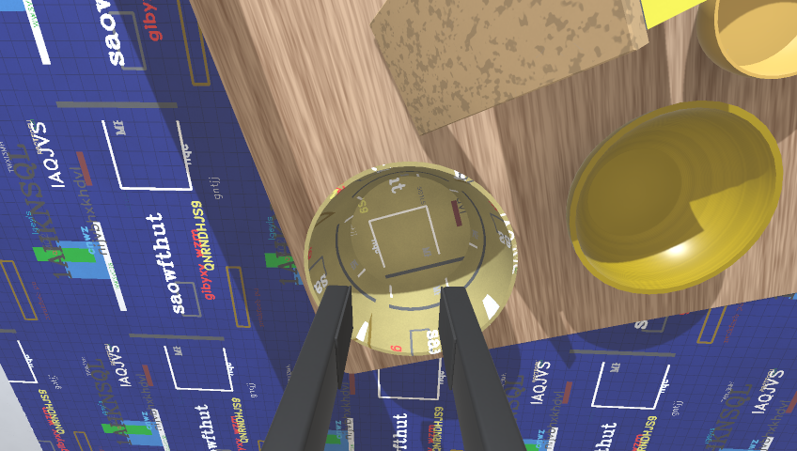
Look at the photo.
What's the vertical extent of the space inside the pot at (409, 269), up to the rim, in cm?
5 cm.

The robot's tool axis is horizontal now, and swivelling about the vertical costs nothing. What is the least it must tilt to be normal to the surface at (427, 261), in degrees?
90°.

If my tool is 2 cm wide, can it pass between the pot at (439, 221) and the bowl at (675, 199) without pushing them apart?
Yes.

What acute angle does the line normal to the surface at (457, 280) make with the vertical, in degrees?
71°.

